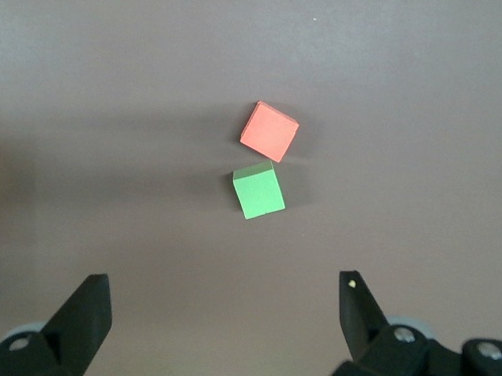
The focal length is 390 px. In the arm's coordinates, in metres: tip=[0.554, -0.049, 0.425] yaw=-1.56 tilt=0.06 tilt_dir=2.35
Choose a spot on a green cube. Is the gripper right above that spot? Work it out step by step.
Green cube: at (256, 184)
Spot straight below the gripper: (252, 137)
Gap right in the picture ≈ 0.005 m
Gap up in the picture ≈ -0.067 m
Picture right, in the arm's axes = (cos(yaw), sin(yaw)) = (cos(-1.56), sin(-1.56)) = (0.011, -1.000)
Picture up, in the arm's axes = (-sin(yaw), cos(yaw)) = (1.000, 0.011)
Move = gap right × picture right + gap up × picture up = 0.005 × (0.011, -1.000) + (-0.067) × (1.000, 0.011) = (-0.067, -0.006) m
New position = tip + move = (0.554, -0.049) + (-0.067, -0.006) = (0.487, -0.055) m
Length of the move = √((-0.067)² + (-0.006)²) = 0.067 m
Lined up (within 0.02 m)? 0.067 ≥ 0.02, so no
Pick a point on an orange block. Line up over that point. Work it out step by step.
Orange block: at (270, 129)
Spot straight below the gripper: (252, 137)
Gap right in the picture ≈ 0.025 m
Gap up in the picture ≈ 0.011 m
Picture right, in the arm's axes = (cos(yaw), sin(yaw)) = (cos(-1.56), sin(-1.56)) = (0.011, -1.000)
Picture up, in the arm's axes = (-sin(yaw), cos(yaw)) = (1.000, 0.011)
Move = gap right × picture right + gap up × picture up = 0.025 × (0.011, -1.000) + 0.011 × (1.000, 0.011) = (0.011, -0.025) m
New position = tip + move = (0.554, -0.049) + (0.011, -0.025) = (0.565, -0.074) m
Length of the move = √(0.011² + (-0.025)²) = 0.027 m
Lined up to begin with (within 0.02 m)? 0.027 ≥ 0.02, so no
